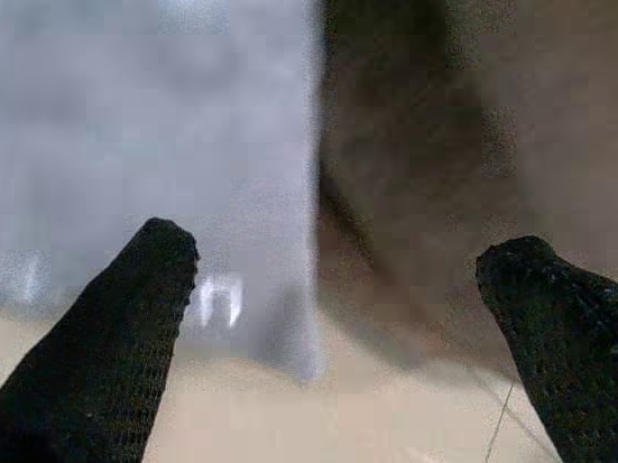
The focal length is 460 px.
**Question:** Estimate how far from the lens point (595,407) is. In centimeters, please. Format: JSON
**Answer:** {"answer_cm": 6.9}

**Question:** How far does point (52,119) sit from point (595,407), in centimeters? Format: JSON
**Answer:** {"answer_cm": 18.9}

**Question:** Determine the distance from point (297,258) to point (453,48). In centimeters, please. Format: JSON
**Answer:** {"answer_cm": 12.5}

**Question:** Compute the depth of point (503,133) in camera coordinates. In centimeters, please. Format: JSON
**Answer:** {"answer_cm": 22.2}

**Question:** Please estimate how far point (284,423) lies from point (503,133). In centimeters, please. Format: JSON
**Answer:** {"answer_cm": 45.0}

**Question:** How far does point (453,48) lie from the point of view of this shot, in centimeters? Format: JSON
**Answer:** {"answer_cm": 21.6}

**Question:** Estimate depth: point (270,163). In centimeters, please. Format: JSON
**Answer:** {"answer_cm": 19.8}

